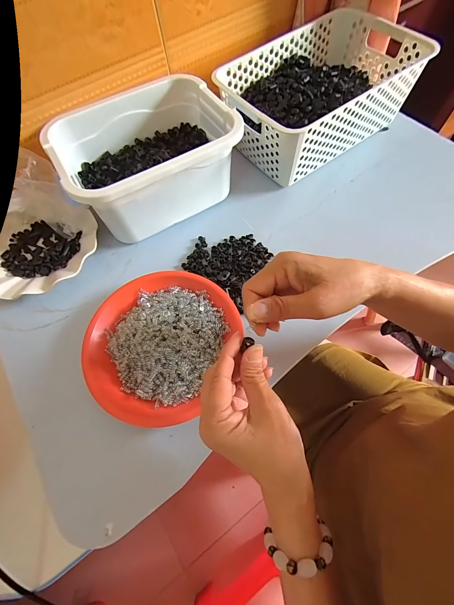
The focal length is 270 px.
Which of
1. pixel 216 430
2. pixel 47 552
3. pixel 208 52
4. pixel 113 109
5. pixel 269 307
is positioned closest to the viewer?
pixel 216 430

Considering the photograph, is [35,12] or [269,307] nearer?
[269,307]

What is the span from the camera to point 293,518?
0.661ft

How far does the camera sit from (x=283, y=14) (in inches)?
18.45

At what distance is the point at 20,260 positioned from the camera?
413 millimetres

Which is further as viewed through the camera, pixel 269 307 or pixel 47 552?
pixel 47 552

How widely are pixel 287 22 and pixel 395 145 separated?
29.2 cm

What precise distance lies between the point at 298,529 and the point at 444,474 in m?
0.112

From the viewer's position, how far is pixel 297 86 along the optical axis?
0.429m

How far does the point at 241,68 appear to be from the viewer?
44.7 cm

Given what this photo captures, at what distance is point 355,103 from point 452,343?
343mm

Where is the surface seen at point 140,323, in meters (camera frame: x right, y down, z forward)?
(-0.107, 0.026, 0.336)

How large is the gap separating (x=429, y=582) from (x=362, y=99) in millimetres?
512

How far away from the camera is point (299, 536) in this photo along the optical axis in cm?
20.3

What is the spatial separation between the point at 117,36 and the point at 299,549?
603mm

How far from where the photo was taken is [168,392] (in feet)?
1.037

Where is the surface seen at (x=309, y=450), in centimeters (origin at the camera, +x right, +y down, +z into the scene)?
(12.8, 22.9, 41.9)

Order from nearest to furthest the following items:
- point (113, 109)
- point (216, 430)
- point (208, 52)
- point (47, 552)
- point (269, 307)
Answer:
point (216, 430), point (269, 307), point (47, 552), point (113, 109), point (208, 52)

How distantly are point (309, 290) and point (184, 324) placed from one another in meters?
0.175

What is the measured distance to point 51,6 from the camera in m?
0.310

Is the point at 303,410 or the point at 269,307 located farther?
the point at 303,410

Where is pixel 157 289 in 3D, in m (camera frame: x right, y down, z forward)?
(-0.098, -0.018, 0.380)

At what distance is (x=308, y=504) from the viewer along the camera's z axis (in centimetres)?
20.8
